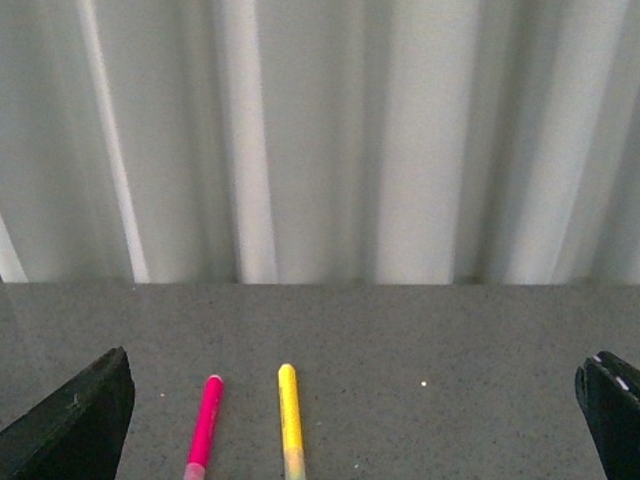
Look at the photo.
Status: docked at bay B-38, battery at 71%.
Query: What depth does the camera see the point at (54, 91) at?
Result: ~57.6cm.
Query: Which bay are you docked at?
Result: I'm docked at bay B-38.
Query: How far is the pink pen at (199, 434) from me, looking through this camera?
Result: ~43.8cm.
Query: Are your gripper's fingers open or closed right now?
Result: Wide open.
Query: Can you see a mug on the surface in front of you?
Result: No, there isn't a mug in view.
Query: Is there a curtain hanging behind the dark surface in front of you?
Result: Yes, there is.
